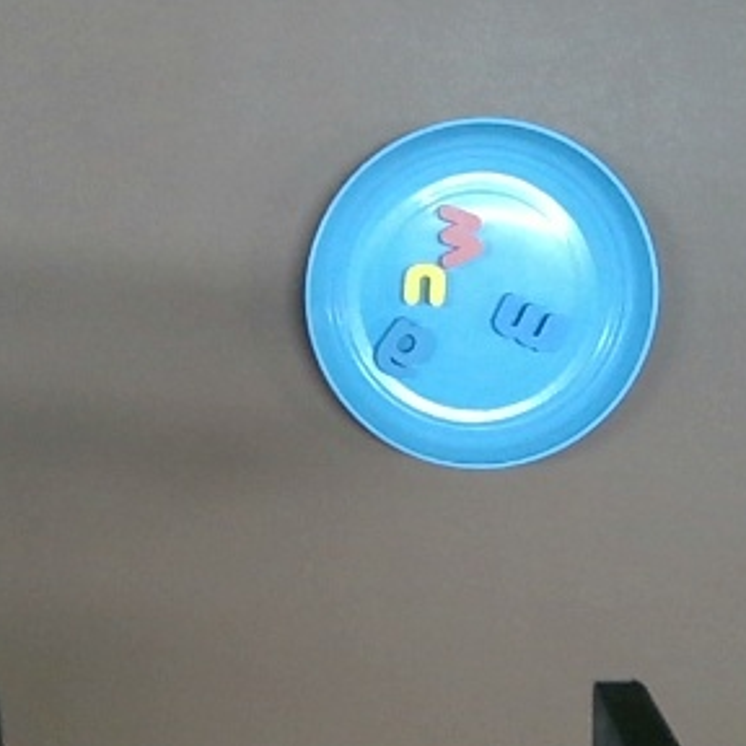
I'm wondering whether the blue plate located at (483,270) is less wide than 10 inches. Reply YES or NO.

YES

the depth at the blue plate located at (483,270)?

57.7 centimeters

